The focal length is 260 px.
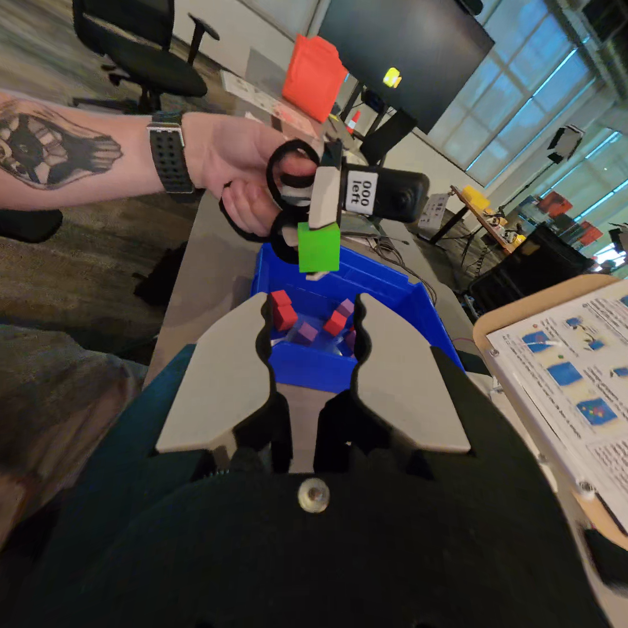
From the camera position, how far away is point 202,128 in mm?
229

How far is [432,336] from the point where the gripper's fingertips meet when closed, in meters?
0.35

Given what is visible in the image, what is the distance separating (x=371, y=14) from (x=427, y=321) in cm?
358.0

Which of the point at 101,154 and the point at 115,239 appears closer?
the point at 101,154

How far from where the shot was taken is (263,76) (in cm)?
162.5

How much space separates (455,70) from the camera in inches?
114.44

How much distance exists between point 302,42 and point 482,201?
2601 millimetres

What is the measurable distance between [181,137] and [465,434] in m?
0.29

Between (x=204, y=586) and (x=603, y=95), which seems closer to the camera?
(x=204, y=586)

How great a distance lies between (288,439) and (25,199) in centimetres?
34.2

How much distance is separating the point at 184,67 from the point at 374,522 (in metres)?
2.30

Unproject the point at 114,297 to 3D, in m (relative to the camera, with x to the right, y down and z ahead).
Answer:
(-0.777, -0.066, 1.029)

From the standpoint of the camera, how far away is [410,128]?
1.94 metres

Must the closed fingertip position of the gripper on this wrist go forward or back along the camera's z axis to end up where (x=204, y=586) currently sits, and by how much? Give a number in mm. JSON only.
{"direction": "back", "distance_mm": 105}

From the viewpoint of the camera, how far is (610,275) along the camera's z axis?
427 millimetres

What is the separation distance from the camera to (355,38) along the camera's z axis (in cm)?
264.4

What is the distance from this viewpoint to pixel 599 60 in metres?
3.61

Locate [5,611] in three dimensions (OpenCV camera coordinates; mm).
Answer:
(-275, 266, 235)

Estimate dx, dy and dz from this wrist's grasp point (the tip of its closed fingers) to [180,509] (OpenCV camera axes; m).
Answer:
(-0.024, 0.044, -0.097)

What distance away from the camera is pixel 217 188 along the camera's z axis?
0.25m

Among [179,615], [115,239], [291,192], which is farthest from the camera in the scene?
[115,239]

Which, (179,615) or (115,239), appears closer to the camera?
(179,615)

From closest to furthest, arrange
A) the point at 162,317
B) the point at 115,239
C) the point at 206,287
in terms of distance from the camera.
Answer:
the point at 206,287
the point at 162,317
the point at 115,239

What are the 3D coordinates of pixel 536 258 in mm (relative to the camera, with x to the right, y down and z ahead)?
(1500, -376, 1776)

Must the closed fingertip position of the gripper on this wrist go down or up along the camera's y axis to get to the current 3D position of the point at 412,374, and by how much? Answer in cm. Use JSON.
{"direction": "down", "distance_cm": 2.7}

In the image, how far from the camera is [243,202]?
0.23 meters

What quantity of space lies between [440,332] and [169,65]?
2068mm
